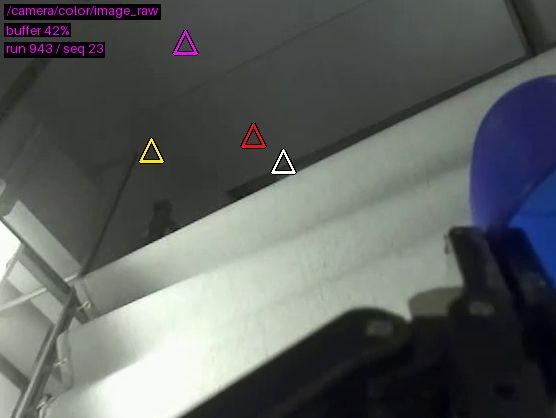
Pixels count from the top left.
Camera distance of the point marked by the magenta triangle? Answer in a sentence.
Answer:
The point marked by the magenta triangle lies at roughly 3.12 m from the camera.
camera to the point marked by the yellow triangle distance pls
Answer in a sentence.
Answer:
Measured from the camera, the point marked by the yellow triangle is 3.44 m away.
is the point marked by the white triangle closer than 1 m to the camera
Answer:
no
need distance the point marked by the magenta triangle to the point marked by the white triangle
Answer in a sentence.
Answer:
The direct distance between the point marked by the magenta triangle and the point marked by the white triangle works out to 0.71 m.
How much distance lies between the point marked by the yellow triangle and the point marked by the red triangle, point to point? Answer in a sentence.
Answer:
The distance of the point marked by the yellow triangle from the point marked by the red triangle is about 0.48 m.
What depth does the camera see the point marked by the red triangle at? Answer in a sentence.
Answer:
In camera coordinates, the point marked by the red triangle has a depth of 3.36 m.
